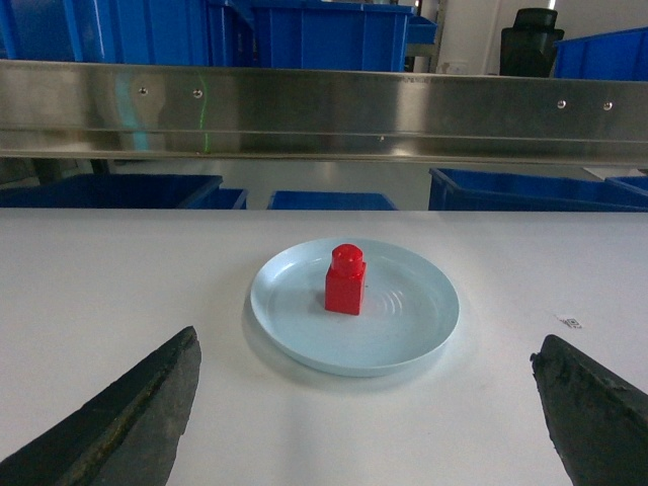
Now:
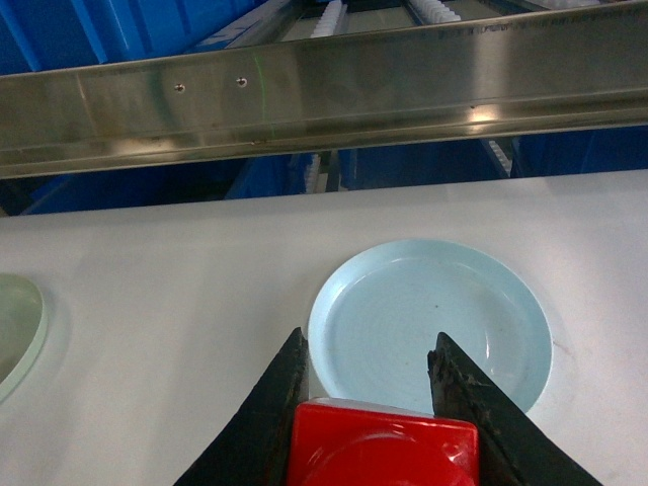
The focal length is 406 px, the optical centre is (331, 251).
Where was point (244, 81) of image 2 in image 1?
[200, 93]
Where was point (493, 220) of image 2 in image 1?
[397, 233]
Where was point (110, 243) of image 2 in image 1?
[41, 232]
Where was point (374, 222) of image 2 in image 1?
[298, 229]
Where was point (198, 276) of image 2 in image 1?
[131, 259]
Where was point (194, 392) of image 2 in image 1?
[117, 340]
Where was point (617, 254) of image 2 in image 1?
[489, 257]
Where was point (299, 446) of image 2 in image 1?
on the gripper
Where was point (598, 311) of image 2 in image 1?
[475, 289]
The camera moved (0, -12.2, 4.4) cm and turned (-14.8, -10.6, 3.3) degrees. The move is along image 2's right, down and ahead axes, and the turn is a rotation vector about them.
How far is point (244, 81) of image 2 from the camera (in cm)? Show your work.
Match in image 1: (200, 93)
Lens distortion: small
With the camera's turn undone = (200, 93) rotated by (14.8, 10.6, -3.3) degrees = (254, -26)
Shift in y = -26 - 81 = -107 px
Pixels from centre = -26 - 251 = -277 px
Depth = (focal length × move down - pixels from centre × move ahead) / shift = (406 × (-12.2) - (-277) × 4.4) / (-107) = (-4953.2 - (-1218.8)) / (-107) = -3734.4 / (-107) = 34.9 cm
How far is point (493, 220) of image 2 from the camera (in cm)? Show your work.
Match in image 1: (397, 233)
Lens distortion: small
With the camera's turn undone = (397, 233) rotated by (14.8, 10.6, -3.3) degrees = (479, 114)
Shift in y = 114 - 220 = -106 px
Pixels from centre = 114 - 251 = -137 px
Depth = (focal length × move down - pixels from centre × move ahead) / shift = (406 × (-12.2) - (-137) × 4.4) / (-106) = (-4953.2 - (-602.8)) / (-106) = -4350.4 / (-106) = 41.0 cm
